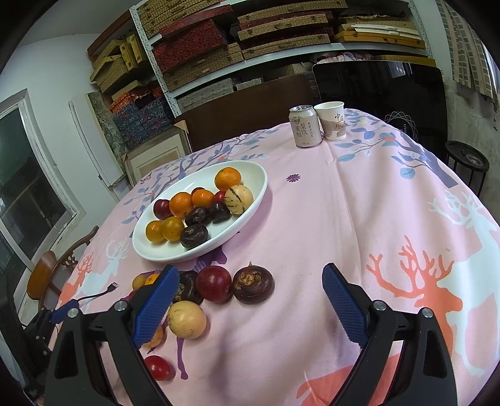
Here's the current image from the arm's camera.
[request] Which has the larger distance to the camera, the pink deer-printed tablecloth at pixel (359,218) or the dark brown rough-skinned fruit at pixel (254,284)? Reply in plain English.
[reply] Of the pink deer-printed tablecloth at pixel (359,218) and the dark brown rough-skinned fruit at pixel (254,284), the more remote from the camera is the pink deer-printed tablecloth.
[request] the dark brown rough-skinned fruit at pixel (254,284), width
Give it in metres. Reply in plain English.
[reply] For the dark brown rough-skinned fruit at pixel (254,284), the width is 0.041 metres.
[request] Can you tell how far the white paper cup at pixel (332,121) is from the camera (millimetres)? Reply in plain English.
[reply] Relative to the camera, the white paper cup at pixel (332,121) sits at a depth of 363 millimetres.
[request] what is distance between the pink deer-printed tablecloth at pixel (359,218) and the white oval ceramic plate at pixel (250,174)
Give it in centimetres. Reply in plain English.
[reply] The pink deer-printed tablecloth at pixel (359,218) and the white oval ceramic plate at pixel (250,174) are 20.3 centimetres apart.
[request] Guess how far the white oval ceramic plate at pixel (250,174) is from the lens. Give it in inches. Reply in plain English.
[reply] The white oval ceramic plate at pixel (250,174) appears at a camera distance of 13.5 inches.
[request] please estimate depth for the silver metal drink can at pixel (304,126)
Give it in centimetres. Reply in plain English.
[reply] The silver metal drink can at pixel (304,126) is at a depth of 37.4 centimetres.
